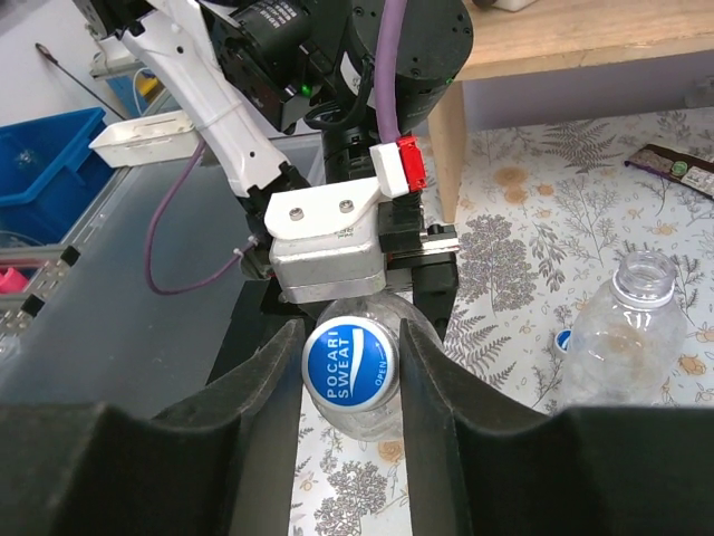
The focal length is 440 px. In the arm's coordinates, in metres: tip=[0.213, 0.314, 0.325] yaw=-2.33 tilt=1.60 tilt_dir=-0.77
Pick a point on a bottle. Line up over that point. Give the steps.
Bottle: at (628, 335)
Going straight down, the gripper lands at: (444, 528)
Offset right in the image ≈ 0.136 m
Offset up in the image ≈ 0.062 m
Image right, in the arm's axes = (cos(yaw), sin(yaw)) = (cos(-2.33), sin(-2.33)) = (-0.688, -0.725)
Image up, in the arm's axes = (-sin(yaw), cos(yaw)) = (0.725, -0.688)
Move = offset right × image right + offset up × image up = 0.136 × (-0.688, -0.725) + 0.062 × (0.725, -0.688) = (-0.049, -0.141) m
Goal = tip + move = (0.213, 0.314) + (-0.049, -0.141) = (0.164, 0.173) m
Distance to move = √((-0.049)² + (-0.141)²) = 0.149 m
Already lined up (within 0.02 m)? 0.149 ≥ 0.02, so no
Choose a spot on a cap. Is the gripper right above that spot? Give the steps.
Cap: at (350, 376)
Going straight down, the gripper lands at: (444, 528)
Offset right in the image ≈ 0.002 m
Offset up in the image ≈ -0.022 m, ignoring height (the point only appears above the landing spot because of the viewpoint)
Image right, in the arm's axes = (cos(yaw), sin(yaw)) = (cos(-2.33), sin(-2.33)) = (-0.688, -0.725)
Image up, in the arm's axes = (-sin(yaw), cos(yaw)) = (0.725, -0.688)
Move = offset right × image right + offset up × image up = 0.002 × (-0.688, -0.725) + (-0.022) × (0.725, -0.688) = (-0.017, 0.014) m
Goal = tip + move = (0.213, 0.314) + (-0.017, 0.014) = (0.196, 0.328) m
Distance to move = √((-0.017)² + 0.014²) = 0.022 m
Lined up (within 0.02 m)? 0.022 ≥ 0.02, so no
